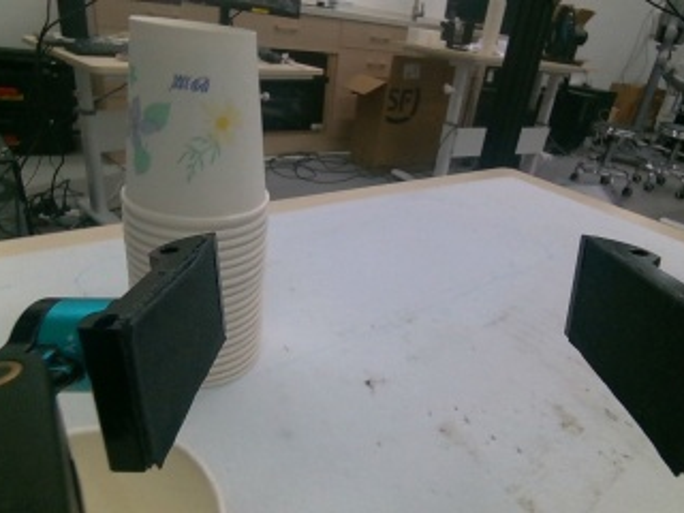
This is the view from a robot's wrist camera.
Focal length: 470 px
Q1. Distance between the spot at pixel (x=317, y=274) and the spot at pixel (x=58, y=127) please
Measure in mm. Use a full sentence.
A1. distance from the spot at pixel (x=317, y=274) to the spot at pixel (x=58, y=127) is roughly 2553 mm

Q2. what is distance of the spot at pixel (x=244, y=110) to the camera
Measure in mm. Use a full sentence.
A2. The distance between the lens and the spot at pixel (x=244, y=110) is 204 mm.

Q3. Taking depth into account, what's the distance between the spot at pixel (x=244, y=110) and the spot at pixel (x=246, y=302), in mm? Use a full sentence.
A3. The estimated distance from the spot at pixel (x=246, y=302) to the spot at pixel (x=244, y=110) is 100 mm.

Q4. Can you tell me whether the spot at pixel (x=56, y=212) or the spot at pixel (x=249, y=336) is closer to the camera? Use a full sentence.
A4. The spot at pixel (x=56, y=212) and the spot at pixel (x=249, y=336) differ in depth, and the closer of them is the spot at pixel (x=249, y=336).

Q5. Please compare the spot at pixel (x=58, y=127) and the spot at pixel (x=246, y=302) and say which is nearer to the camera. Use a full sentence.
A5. When the spot at pixel (x=58, y=127) and the spot at pixel (x=246, y=302) are compared by distance to the camera, the closer is the spot at pixel (x=246, y=302).

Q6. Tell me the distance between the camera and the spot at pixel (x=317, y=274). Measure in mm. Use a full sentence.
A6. In this image, the depth of the spot at pixel (x=317, y=274) is roughly 380 mm.

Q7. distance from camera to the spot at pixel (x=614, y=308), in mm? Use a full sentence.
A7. The camera is separated from the spot at pixel (x=614, y=308) by 87 mm.

